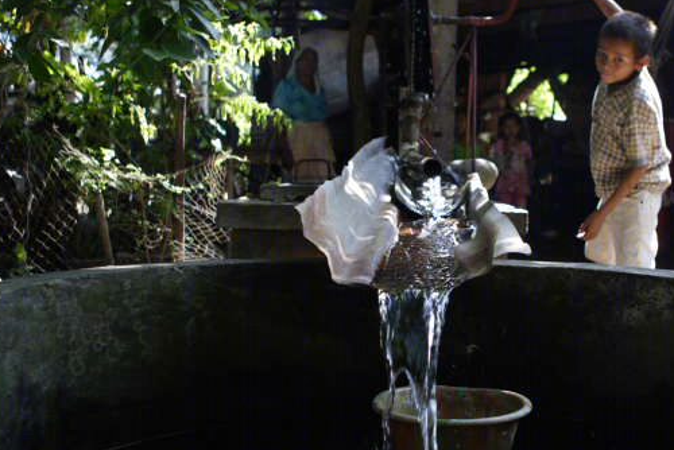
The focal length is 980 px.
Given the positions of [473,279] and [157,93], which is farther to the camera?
[157,93]

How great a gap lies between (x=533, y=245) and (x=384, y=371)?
6.61 m

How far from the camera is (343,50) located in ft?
34.4

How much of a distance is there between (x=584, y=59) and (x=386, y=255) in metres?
9.19

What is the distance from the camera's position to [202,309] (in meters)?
3.56

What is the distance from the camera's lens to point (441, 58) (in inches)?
272

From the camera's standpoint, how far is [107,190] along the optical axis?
609 centimetres

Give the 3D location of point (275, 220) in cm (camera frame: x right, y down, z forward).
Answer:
(-25, -2, 415)

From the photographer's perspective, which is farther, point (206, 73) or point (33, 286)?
point (206, 73)

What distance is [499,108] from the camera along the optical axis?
451 inches

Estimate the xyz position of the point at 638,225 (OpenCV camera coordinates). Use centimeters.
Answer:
(127, 0, 404)

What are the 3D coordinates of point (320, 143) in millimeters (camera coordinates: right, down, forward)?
(-154, -787, 9533)

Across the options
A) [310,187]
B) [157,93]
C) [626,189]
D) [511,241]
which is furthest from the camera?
[157,93]

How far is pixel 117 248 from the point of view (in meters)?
6.32

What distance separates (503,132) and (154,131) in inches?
166

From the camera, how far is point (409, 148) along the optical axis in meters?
3.43

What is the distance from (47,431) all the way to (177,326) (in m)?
0.56

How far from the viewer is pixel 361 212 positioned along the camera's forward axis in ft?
9.99

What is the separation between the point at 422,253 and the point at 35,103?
3342mm

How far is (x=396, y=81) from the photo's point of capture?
4466 millimetres

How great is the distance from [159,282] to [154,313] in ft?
0.35

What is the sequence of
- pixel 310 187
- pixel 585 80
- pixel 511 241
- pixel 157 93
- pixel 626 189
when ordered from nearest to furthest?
1. pixel 511 241
2. pixel 626 189
3. pixel 310 187
4. pixel 157 93
5. pixel 585 80

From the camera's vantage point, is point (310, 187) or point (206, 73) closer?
point (310, 187)
